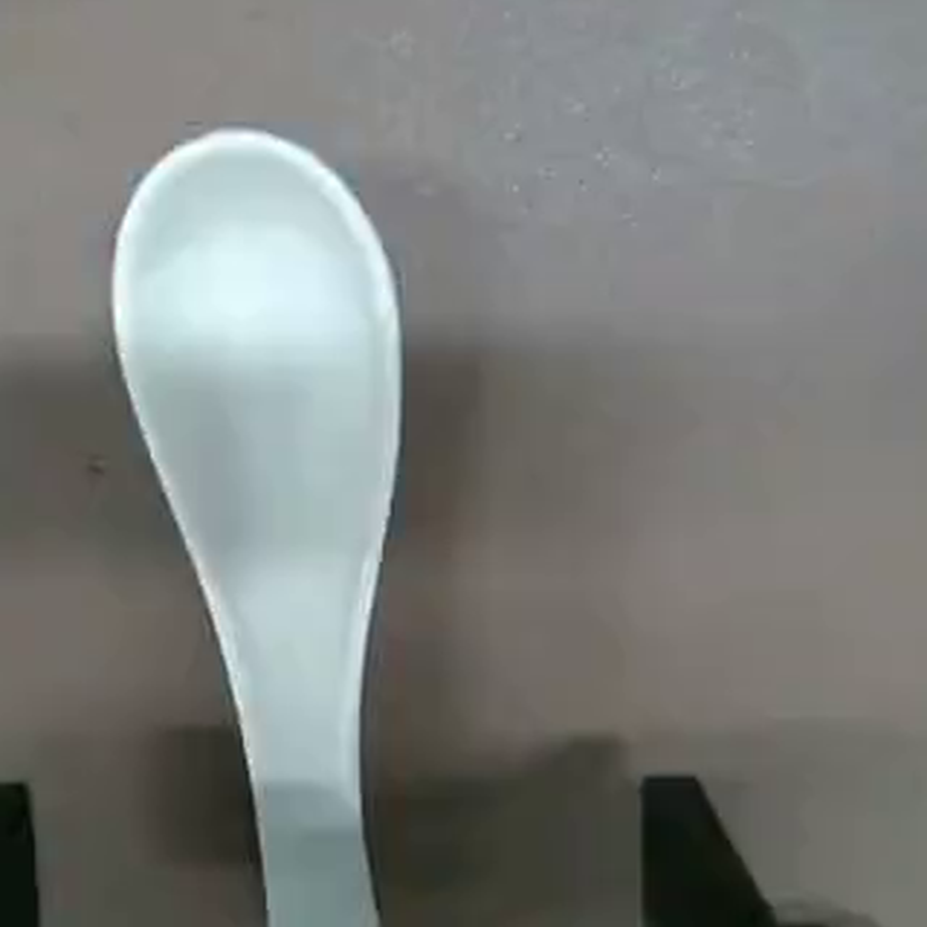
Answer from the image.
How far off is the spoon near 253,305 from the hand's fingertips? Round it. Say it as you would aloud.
Three inches
